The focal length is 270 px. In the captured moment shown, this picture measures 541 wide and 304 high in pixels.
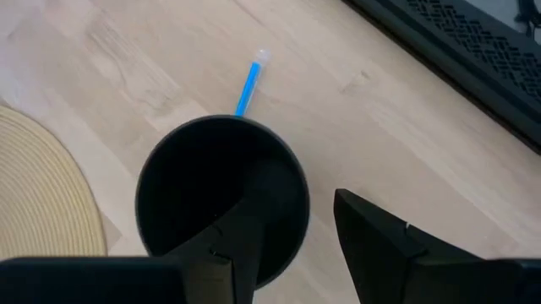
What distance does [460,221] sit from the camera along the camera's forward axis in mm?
216

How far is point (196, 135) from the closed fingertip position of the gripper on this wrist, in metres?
0.058

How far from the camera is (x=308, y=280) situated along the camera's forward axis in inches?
8.99

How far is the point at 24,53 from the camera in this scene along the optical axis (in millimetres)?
292

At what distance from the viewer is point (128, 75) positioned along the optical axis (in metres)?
0.271

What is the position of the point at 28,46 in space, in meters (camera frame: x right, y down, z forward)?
(-0.262, -0.115, 0.292)

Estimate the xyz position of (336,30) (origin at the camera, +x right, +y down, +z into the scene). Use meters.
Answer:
(0.058, -0.110, 0.244)

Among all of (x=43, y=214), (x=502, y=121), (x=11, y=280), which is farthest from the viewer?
(x=43, y=214)

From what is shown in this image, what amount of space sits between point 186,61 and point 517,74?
282 millimetres

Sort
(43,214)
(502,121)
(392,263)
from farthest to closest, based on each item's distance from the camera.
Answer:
(43,214) > (502,121) > (392,263)

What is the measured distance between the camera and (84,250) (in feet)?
0.849

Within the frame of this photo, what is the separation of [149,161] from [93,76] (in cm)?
21.8

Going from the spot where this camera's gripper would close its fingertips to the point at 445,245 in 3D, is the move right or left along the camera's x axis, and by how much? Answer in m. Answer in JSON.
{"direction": "right", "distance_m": 0.030}

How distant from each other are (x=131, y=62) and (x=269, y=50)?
140mm

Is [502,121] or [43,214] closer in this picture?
[502,121]

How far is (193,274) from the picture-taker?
0.037 meters

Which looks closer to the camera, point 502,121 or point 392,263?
point 392,263

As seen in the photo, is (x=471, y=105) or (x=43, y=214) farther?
(x=43, y=214)

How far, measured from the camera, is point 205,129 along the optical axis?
0.423ft

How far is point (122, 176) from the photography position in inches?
10.30

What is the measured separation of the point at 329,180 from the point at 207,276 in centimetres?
20.0

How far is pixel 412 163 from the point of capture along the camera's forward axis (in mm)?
225

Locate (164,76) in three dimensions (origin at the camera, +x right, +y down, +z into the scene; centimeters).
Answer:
(-10.5, -7.5, 26.5)

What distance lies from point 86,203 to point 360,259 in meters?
0.276

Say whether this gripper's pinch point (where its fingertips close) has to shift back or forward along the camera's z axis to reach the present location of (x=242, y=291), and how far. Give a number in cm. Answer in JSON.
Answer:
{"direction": "back", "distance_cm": 4.1}

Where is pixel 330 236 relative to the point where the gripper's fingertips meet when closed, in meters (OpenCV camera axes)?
(0.039, 0.051, 0.120)

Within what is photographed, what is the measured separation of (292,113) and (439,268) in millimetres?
203
